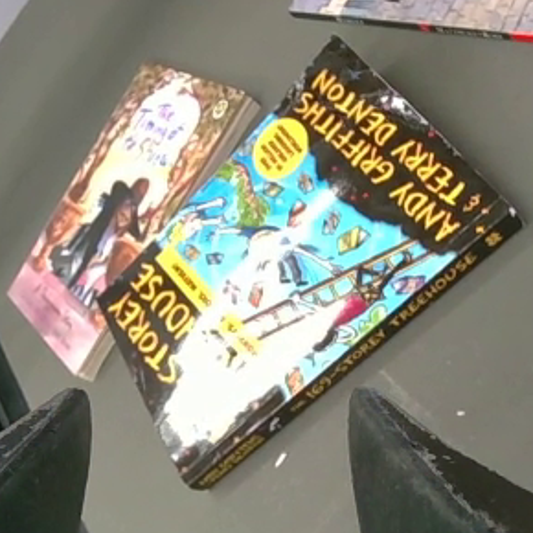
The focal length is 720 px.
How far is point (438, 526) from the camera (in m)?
0.087
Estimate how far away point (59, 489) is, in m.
0.119
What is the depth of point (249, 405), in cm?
34.3
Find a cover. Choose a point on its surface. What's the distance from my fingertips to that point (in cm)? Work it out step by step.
Where the fingertips would meet: at (218, 403), depth ≈ 14.9 cm
Cover: at (344, 215), depth ≈ 33.6 cm
Ahead = object depth - fingertip depth = 33.6 - 14.9 = 18.7 cm
Right of the fingertips ≈ 5.4 cm
Down from the fingertips ≈ -6.2 cm
Distance = √(ahead² + right² + down²) = √(18.7² + 5.4² + (-6.2)²) = 20.4 cm
